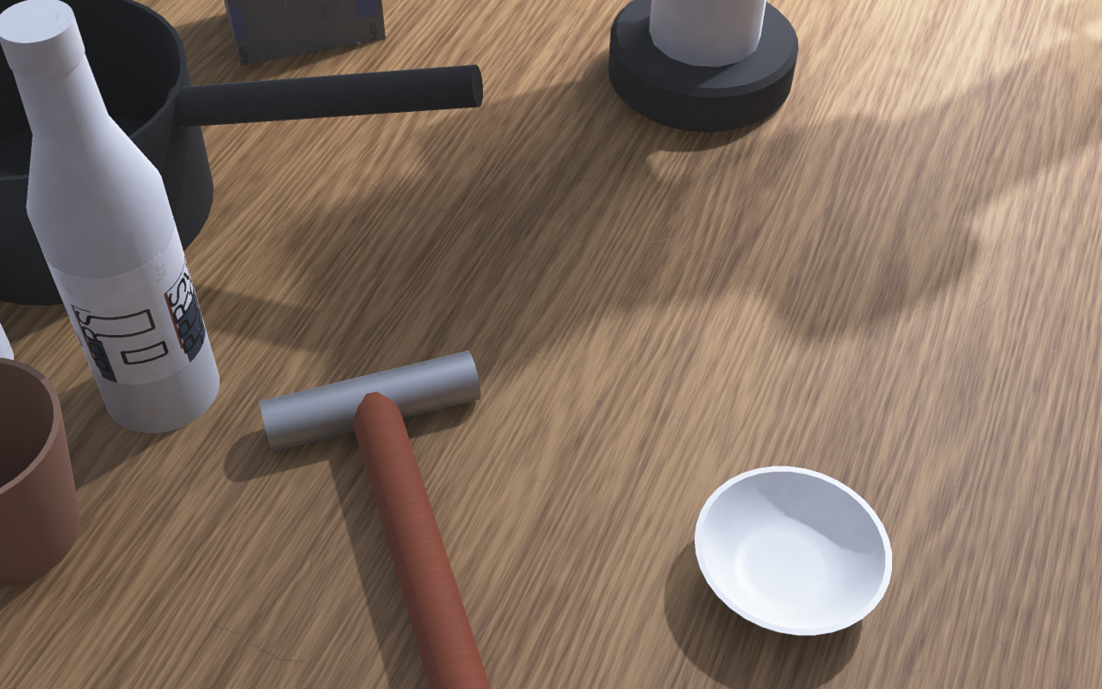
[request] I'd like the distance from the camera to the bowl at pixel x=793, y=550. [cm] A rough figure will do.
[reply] 61
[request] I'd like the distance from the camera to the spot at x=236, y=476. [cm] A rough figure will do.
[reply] 64
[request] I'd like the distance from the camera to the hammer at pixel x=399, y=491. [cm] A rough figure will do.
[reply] 61
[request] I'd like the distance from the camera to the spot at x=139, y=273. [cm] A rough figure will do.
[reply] 58
